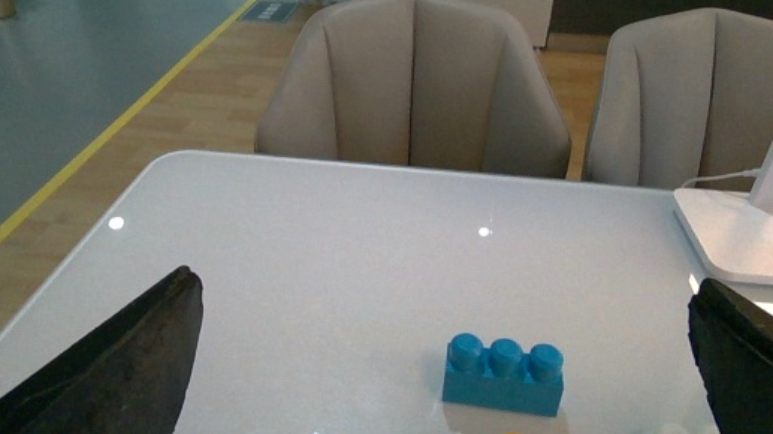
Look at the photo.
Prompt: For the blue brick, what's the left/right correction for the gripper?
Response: right 3.2 in

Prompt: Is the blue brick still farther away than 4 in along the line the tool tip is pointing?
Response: yes

